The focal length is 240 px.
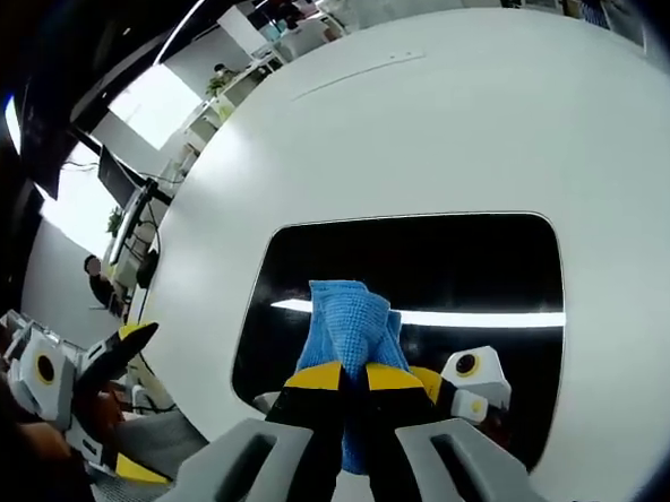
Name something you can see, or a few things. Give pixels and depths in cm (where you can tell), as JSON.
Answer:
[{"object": "cloth", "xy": [348, 319], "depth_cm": 10.5}, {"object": "mirror", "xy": [453, 265]}]

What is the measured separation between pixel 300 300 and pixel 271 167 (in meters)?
0.21

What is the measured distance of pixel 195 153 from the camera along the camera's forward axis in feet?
12.03

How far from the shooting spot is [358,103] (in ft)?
0.91

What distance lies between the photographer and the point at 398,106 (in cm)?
23.0

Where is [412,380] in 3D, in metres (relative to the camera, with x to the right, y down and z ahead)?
(0.031, 0.051, 0.081)

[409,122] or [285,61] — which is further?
[285,61]

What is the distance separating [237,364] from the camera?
176 millimetres

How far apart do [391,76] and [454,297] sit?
13.12 inches

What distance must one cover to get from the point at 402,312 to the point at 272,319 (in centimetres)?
10.1

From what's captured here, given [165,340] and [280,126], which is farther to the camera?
[280,126]

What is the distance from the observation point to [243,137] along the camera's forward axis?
0.46m

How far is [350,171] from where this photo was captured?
0.703 feet

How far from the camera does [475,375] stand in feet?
0.30

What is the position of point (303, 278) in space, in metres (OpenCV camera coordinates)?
(-0.024, 0.021, 0.179)

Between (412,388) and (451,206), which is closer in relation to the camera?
(412,388)

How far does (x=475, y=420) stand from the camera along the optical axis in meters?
0.08

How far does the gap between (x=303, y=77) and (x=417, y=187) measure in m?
0.55
